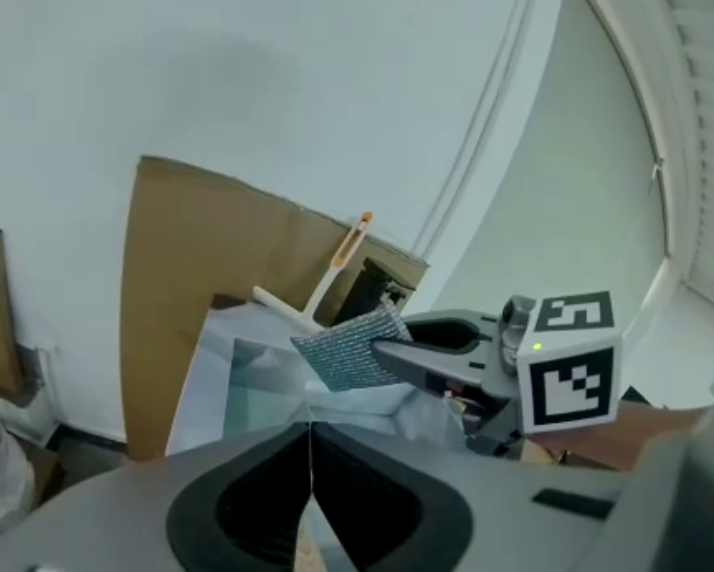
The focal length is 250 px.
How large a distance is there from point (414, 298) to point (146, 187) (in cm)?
61.7

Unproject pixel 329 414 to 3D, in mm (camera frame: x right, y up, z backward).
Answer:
(-49, -263, -474)

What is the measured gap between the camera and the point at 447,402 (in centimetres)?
47.5

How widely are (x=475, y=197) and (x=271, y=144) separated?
0.45m

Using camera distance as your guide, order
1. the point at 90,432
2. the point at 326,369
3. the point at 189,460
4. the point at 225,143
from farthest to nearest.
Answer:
the point at 90,432
the point at 225,143
the point at 326,369
the point at 189,460

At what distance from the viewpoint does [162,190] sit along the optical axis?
0.34m

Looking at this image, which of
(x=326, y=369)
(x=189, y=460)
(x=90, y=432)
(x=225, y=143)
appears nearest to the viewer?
(x=189, y=460)

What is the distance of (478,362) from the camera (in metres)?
0.18

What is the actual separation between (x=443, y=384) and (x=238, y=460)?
17.0cm

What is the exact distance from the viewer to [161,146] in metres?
0.32

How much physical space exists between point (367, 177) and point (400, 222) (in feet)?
0.41

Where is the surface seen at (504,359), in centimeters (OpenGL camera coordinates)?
(10.7, -5.0, -16.8)

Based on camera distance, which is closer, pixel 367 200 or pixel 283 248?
pixel 283 248

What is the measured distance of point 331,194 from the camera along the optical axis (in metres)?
0.47

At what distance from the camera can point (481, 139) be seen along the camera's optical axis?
1.716 ft

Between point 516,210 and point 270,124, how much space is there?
0.69 metres

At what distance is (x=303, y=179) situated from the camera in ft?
1.43

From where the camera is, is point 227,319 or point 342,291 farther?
point 342,291

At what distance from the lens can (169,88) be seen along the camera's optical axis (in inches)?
11.21

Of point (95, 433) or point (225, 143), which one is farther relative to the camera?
point (95, 433)

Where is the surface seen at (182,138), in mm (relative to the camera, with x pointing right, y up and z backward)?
(-284, 263, -328)

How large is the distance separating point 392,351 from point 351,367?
70 mm

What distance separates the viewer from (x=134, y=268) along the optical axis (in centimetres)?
36.7
